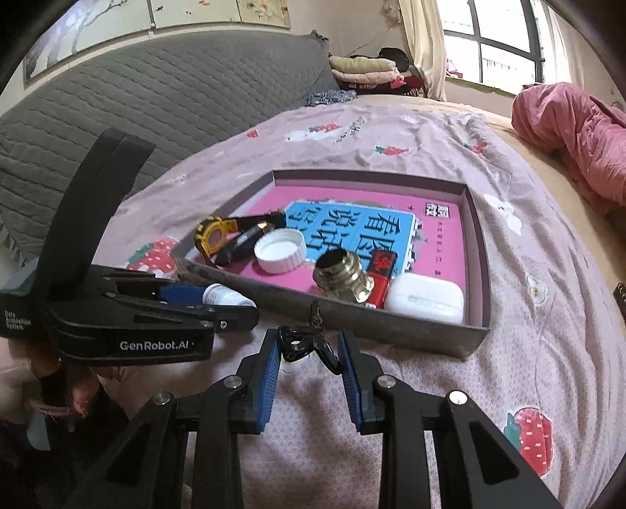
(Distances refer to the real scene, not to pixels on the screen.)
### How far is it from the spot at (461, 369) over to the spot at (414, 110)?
37.8 in

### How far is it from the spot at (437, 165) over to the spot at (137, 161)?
17.9 in

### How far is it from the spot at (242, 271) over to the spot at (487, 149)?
22.1 in

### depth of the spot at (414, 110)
28.0 in

